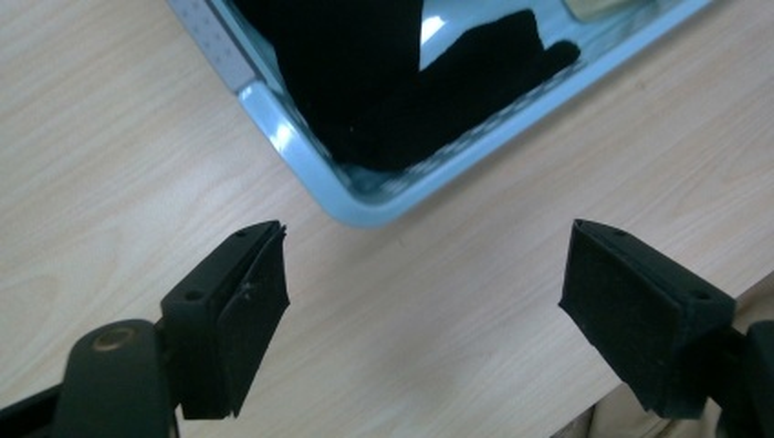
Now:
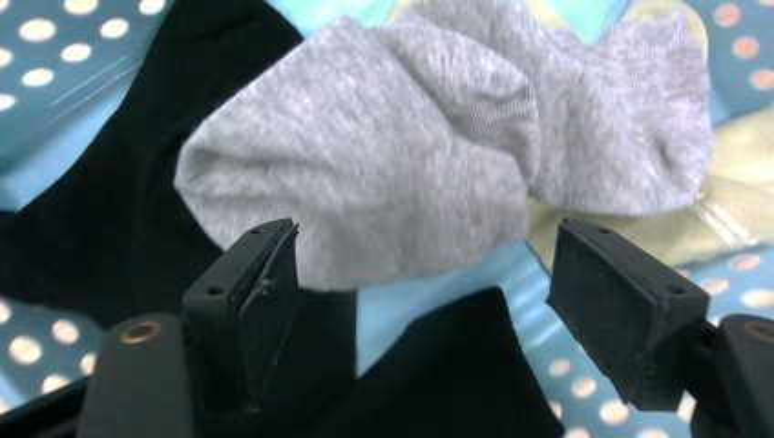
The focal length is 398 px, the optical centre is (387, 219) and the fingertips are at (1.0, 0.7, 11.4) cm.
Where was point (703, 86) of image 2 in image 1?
out of view
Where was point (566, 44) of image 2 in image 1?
out of view
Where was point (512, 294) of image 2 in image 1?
[539, 16]
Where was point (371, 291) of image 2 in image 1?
[433, 5]
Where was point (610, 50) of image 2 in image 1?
out of view
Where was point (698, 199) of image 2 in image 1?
out of view
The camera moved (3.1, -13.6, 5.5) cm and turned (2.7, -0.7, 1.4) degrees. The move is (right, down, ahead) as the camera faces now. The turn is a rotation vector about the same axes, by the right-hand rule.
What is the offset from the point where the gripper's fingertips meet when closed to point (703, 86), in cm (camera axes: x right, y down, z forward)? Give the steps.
Match in image 1: out of view, so can't triangulate
Depth ≈ 14.4 cm
Right of the camera ≈ 11.6 cm
Down from the camera ≈ -4.9 cm
From the fingertips = (right, down, depth) - fingertips = (11.6, -4.9, 14.4) - (1.0, 0.7, 11.4) = (10.6, -5.6, 3.0) cm
Would closing now pinch that exact spot? no
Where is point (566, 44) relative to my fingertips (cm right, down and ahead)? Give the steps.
Match in image 1: out of view, so can't triangulate
Depth ≈ 13.2 cm
Right of the camera = (x - centre x) × depth / focal length = (566 - 387) × 13.2 / 398 = 5.9 cm
Down from the camera = (y - centre y) × depth / focal length = (44 - 219) × 13.2 / 398 = -5.8 cm
From the fingertips = (right, down, depth) - fingertips = (5.9, -5.8, 13.2) - (1.0, 0.7, 11.4) = (4.9, -6.5, 1.8) cm
Would closing now pinch that exact spot? no
